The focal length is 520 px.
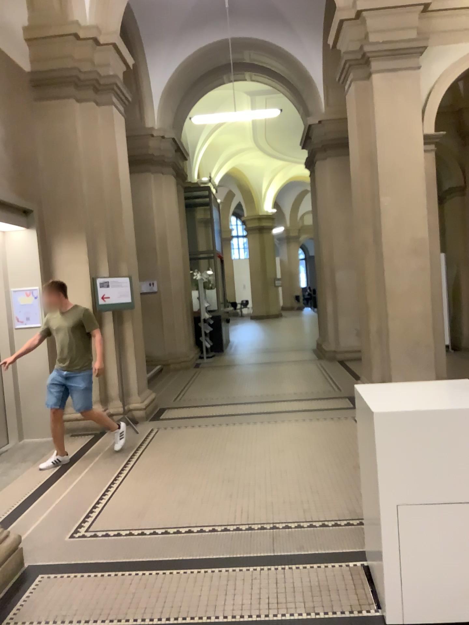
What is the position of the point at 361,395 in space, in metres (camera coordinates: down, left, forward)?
(0.42, -0.62, 2.58)

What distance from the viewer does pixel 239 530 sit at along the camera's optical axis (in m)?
3.38

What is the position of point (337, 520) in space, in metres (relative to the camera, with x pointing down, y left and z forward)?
(1.36, -0.66, 3.39)

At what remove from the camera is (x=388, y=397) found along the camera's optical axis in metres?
2.45

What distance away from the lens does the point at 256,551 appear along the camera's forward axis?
10.1 feet

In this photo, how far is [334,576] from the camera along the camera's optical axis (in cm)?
277

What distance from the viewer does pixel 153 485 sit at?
423 centimetres

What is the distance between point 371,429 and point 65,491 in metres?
2.89

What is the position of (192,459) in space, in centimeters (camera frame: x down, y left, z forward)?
(136, 39, 480)

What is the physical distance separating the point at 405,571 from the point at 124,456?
3.23m

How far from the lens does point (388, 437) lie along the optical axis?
2281mm

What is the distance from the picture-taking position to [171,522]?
11.7ft

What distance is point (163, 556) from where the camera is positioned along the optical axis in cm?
311

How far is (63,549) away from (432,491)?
7.54 ft

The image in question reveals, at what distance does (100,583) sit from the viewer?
9.46 feet
